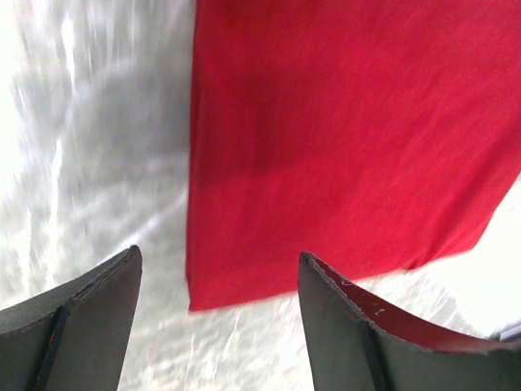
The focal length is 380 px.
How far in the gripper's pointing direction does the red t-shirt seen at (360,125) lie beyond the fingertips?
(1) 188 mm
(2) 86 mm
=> 2
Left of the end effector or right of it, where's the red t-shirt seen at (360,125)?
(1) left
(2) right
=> 2
